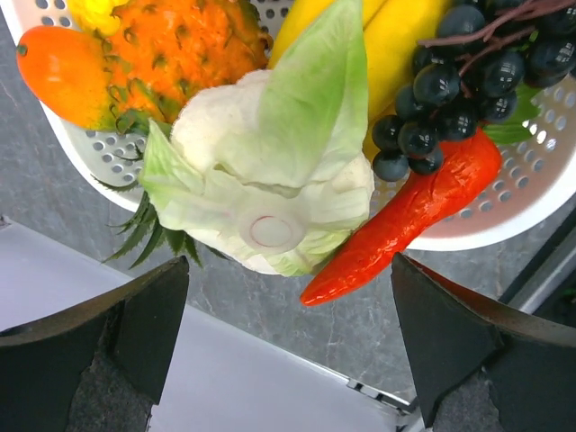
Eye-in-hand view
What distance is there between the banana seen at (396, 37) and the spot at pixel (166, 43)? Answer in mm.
122
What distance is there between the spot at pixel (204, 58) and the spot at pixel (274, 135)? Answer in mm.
83
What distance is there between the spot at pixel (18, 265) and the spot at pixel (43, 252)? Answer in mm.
36
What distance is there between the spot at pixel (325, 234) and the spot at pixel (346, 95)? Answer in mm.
73
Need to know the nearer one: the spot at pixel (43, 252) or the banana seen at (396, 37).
banana seen at (396, 37)
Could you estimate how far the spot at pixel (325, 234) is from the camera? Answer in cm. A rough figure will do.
19
